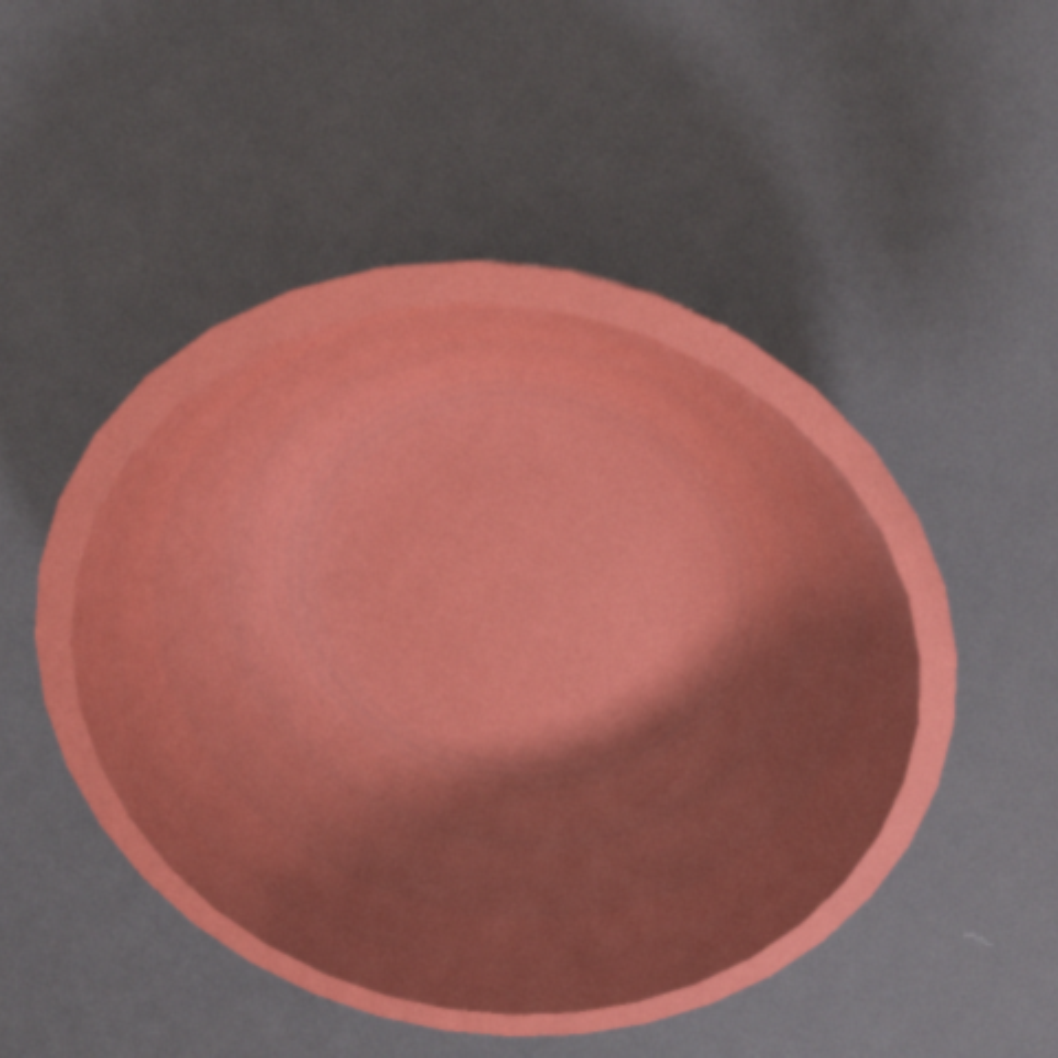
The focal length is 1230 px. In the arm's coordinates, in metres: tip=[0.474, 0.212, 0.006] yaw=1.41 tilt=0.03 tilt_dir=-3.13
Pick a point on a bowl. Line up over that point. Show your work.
Bowl: pixel (497, 649)
Where the gripper would land: (517, 660)
Error right in the picture ≈ -0.002 m
Error up in the picture ≈ 0.001 m
Picture right, in the arm's axes = (cos(yaw), sin(yaw)) = (cos(1.41), sin(1.41)) = (0.160, 0.987)
Picture up, in the arm's axes = (-sin(yaw), cos(yaw)) = (-0.987, 0.160)
Move = error right × picture right + error up × picture up = -0.002 × (0.160, 0.987) + 0.001 × (-0.987, 0.160) = (-0.001, -0.002) m
New position = tip + move = (0.474, 0.212) + (-0.001, -0.002) = (0.473, 0.210) m
Length of the move = √((-0.001)² + (-0.002)²) = 0.002 m
Lined up already (within 0.02 m)? 0.002 < 0.02, so yes
